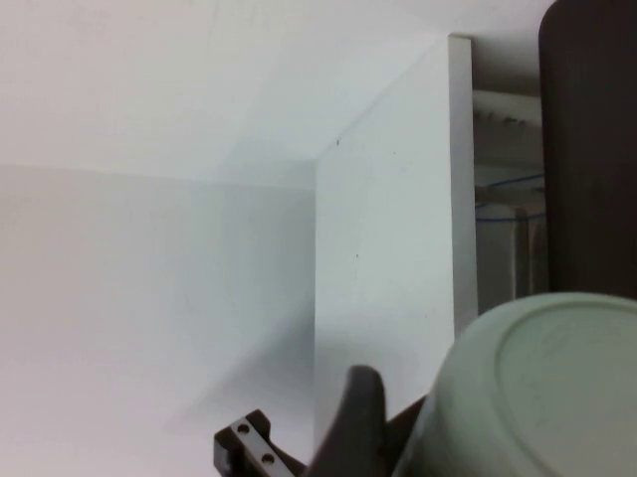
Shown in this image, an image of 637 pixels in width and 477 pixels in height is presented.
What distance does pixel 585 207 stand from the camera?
2.022 feet

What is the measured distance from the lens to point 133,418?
4.050 ft

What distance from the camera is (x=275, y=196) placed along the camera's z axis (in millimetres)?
1427

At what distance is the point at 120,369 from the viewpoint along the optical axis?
124.9 cm

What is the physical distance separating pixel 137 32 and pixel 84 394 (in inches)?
29.93

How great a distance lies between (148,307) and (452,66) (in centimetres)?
82.8

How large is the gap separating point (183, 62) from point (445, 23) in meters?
0.363

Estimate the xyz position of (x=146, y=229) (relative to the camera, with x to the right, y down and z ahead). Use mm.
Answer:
(-362, -36, 1331)

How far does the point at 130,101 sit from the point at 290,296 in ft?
1.925

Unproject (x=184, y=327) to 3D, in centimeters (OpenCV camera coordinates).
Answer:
(-27.2, 17.8, 130.2)

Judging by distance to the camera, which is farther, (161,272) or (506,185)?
(161,272)

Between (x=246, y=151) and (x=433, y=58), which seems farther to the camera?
(x=246, y=151)

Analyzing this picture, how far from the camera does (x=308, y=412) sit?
52.71 inches

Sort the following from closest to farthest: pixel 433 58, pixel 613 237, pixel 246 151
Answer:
pixel 613 237
pixel 433 58
pixel 246 151

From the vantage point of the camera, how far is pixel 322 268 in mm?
1236

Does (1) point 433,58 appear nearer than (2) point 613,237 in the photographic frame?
No

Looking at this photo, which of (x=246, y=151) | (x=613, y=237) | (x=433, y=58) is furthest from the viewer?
(x=246, y=151)

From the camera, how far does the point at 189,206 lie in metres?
1.369

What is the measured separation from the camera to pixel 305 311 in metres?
1.385

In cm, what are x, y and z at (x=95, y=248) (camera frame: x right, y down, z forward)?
(-46.1, 0.8, 129.3)

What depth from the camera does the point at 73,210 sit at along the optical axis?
1299 millimetres

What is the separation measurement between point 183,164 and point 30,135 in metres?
0.294

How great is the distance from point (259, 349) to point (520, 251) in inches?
24.37
